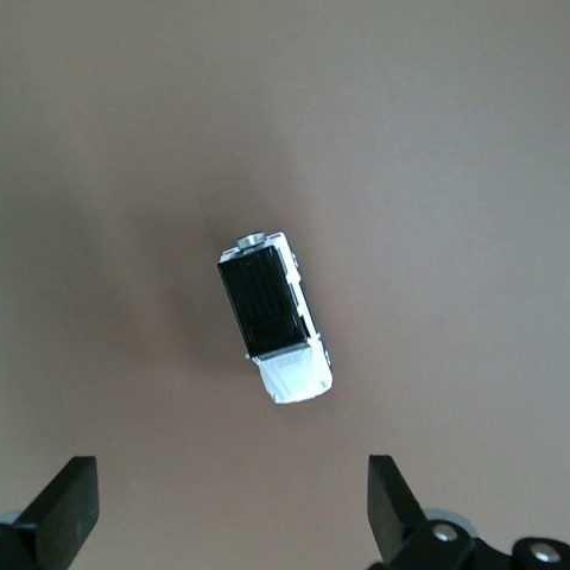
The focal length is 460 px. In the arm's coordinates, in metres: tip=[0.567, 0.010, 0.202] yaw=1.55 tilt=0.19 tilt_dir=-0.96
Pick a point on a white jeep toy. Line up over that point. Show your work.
White jeep toy: at (276, 314)
Going straight down, the gripper lands at: (282, 337)
Error right in the image ~ -0.004 m
Error up in the image ~ 0.016 m
Image right, in the arm's axes = (cos(yaw), sin(yaw)) = (cos(1.55), sin(1.55)) = (0.021, 1.000)
Image up, in the arm's axes = (-sin(yaw), cos(yaw)) = (-1.000, 0.021)
Move = error right * image right + error up * image up = -0.004 * (0.021, 1.000) + 0.016 * (-1.000, 0.021) = (-0.016, -0.004) m
New position = tip + move = (0.567, 0.010) + (-0.016, -0.004) = (0.551, 0.006) m
Distance to move = sqrt((-0.016)**2 + (-0.004)**2) = 0.016 m
Already lined up (within 0.02 m)? 0.016 < 0.02, so yes
